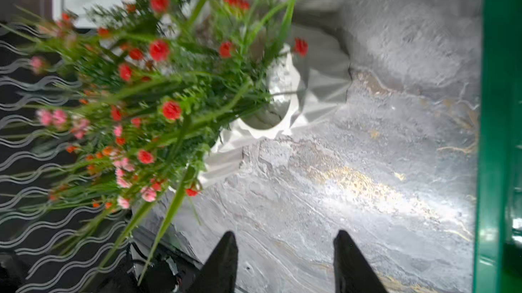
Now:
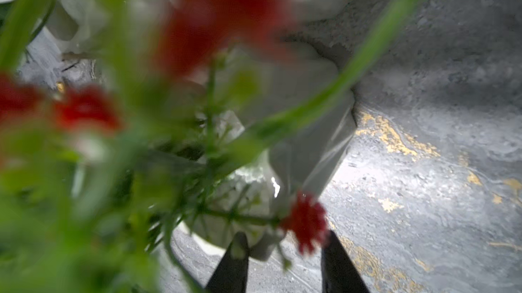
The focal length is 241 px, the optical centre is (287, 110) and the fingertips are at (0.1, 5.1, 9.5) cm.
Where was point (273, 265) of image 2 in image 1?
[296, 203]
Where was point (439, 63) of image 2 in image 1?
[397, 31]
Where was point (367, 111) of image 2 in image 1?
[358, 68]
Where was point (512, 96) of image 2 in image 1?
[438, 46]
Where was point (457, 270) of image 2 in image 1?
[420, 175]
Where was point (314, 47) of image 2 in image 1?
[325, 31]
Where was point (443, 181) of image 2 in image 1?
[406, 109]
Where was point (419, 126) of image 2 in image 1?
[389, 73]
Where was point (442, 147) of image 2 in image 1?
[403, 85]
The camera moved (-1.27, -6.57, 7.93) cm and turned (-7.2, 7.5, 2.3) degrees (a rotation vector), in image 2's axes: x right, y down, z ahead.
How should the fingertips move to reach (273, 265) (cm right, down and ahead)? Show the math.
In image 1: (296, 203)
Lens distortion: small
With the camera's turn undone = (296, 203) rotated by (7.2, -7.5, -2.3) degrees = (268, 170)
Shift in y = 170 - 265 = -95 px
Pixels from centre = 170 - 110 = 60 px
Depth = (focal length * move down - pixels from centre * move ahead) / shift = (241 * (-6.57) - 60 * 7.93) / (-95) = (-1583.37 - 475.8) / (-95) = -2059.17 / (-95) = 21.7 cm
Right of the camera ≈ -1.3 cm
Down from the camera ≈ 13.1 cm
From the fingertips = (right, down, depth) - fingertips = (-1.3, 13.1, 21.7) - (0.1, 5.1, 9.5) = (-1.4, 8.0, 12.2) cm
Would closing now pinch that exact spot? no
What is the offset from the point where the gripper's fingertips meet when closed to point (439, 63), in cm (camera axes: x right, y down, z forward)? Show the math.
In image 1: (397, 31)
Lens distortion: small
With the camera's turn undone = (397, 31) rotated by (7.2, -7.5, -2.3) degrees = (361, -3)
Shift in x = 361 - 439 = -78 px
Pixels from centre = 361 - 287 = 74 px
Depth = (focal length * move right - pixels from centre * move ahead) / shift = (241 * (-1.27) - 74 * 7.93) / (-78) = (-306.07 - 586.82) / (-78) = -892.89 / (-78) = 11.4 cm
Right of the camera = (x - centre x) * depth / focal length = (439 - 287) * 11.4 / 241 = 7.2 cm
Down from the camera = (y - centre y) * depth / focal length = (63 - 110) * 11.4 / 241 = -2.2 cm
From the fingertips = (right, down, depth) - fingertips = (7.2, -2.2, 11.4) - (0.1, 5.1, 9.5) = (7.1, -7.3, 1.9) cm
Would closing now pinch that exact spot? no
